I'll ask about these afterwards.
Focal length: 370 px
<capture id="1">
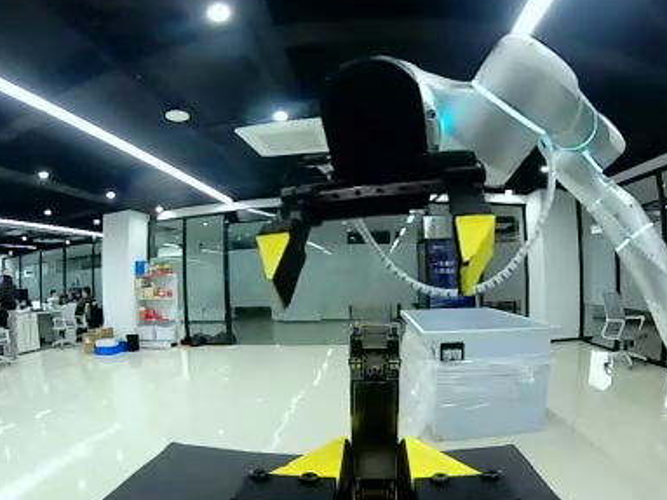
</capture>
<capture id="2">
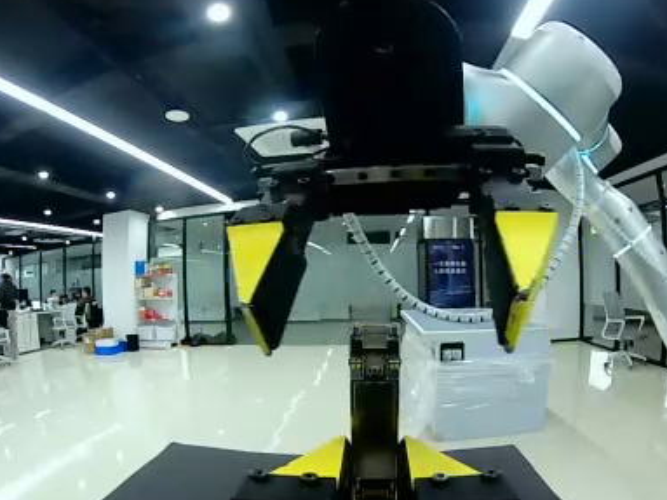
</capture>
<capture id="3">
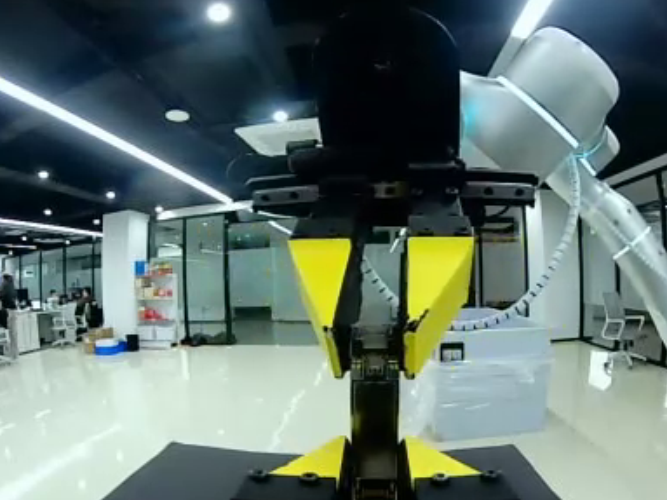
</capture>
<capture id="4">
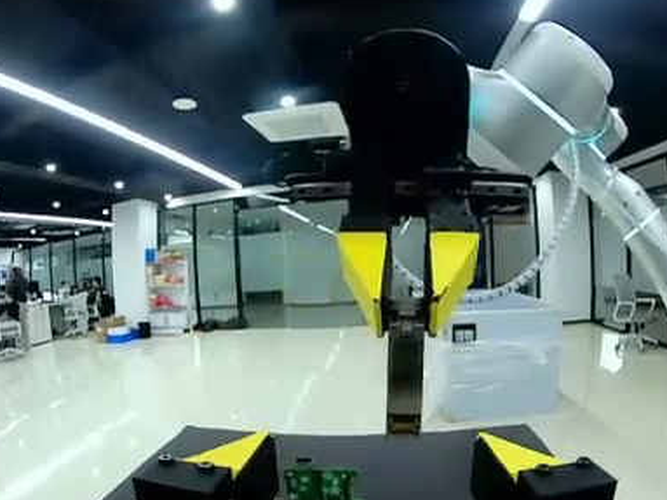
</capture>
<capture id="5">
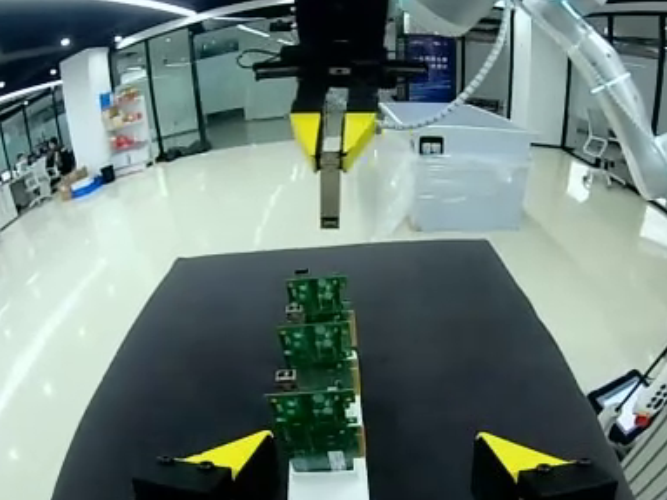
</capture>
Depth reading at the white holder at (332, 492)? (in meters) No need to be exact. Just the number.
0.3
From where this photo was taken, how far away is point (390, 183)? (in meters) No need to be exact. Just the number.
2.9
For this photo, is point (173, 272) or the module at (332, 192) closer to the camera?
module at (332, 192)
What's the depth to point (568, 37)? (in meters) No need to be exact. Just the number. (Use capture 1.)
2.0
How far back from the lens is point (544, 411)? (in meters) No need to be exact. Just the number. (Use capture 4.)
2.1
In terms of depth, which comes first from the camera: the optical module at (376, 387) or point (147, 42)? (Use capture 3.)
optical module at (376, 387)
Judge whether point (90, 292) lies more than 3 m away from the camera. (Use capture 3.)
yes
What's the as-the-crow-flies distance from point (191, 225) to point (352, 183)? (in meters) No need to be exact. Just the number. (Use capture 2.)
6.5
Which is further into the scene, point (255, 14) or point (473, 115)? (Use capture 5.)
point (255, 14)
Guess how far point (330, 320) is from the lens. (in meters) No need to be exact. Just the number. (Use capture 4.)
5.7
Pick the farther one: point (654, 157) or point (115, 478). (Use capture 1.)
point (654, 157)
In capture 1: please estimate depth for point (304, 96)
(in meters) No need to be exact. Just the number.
3.2
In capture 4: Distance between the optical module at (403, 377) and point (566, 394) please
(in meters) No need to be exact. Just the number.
3.1
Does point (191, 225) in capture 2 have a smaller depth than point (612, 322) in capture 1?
no
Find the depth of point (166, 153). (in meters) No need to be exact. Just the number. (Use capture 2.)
4.1
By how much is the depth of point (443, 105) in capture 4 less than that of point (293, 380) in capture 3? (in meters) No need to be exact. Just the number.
3.6
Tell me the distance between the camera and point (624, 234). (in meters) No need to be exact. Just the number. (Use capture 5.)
2.5
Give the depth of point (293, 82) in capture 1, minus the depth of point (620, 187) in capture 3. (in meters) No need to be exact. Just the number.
-1.0
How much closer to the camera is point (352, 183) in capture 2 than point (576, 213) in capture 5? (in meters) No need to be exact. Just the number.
2.7
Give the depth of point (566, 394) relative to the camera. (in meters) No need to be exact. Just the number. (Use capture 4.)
2.4
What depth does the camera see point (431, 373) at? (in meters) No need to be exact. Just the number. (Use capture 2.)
2.2
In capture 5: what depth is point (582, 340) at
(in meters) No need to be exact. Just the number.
1.5
